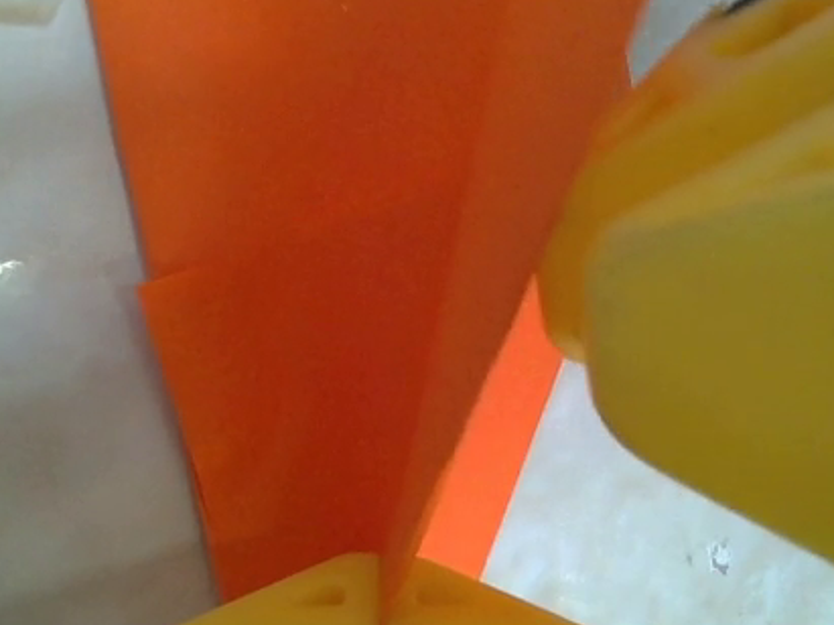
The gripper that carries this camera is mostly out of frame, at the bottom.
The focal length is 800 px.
Operator: Tool tip moves 11 cm along its heading. Still short of the orange sheet at (x=364, y=15) afterwards?
A. Yes B. No
Robot: B
Operator: What move in the plane perpendicular to the gripper's axis makes the tool tip face the orange sheet at (x=364, y=15) head-on?
A. 0.3 cm left, 5.9 cm down B. 0.3 cm left, 5.9 cm up
Robot: B
